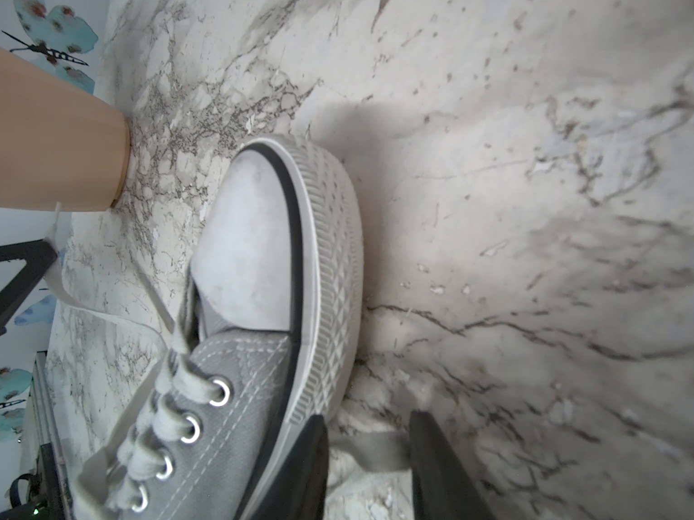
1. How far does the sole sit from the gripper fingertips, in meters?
0.063 meters
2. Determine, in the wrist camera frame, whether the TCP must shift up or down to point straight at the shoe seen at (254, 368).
up
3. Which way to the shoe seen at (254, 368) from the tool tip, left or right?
left
